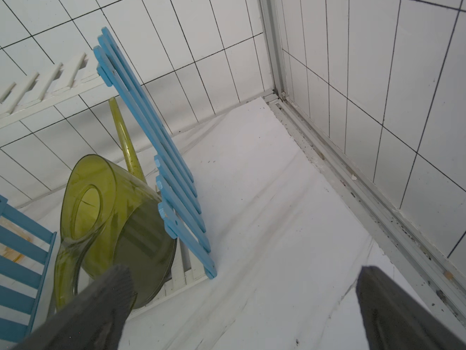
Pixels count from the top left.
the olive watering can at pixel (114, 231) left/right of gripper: left
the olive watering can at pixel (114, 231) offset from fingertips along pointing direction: 14 cm
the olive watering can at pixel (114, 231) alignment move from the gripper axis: left by 16 cm / down by 13 cm
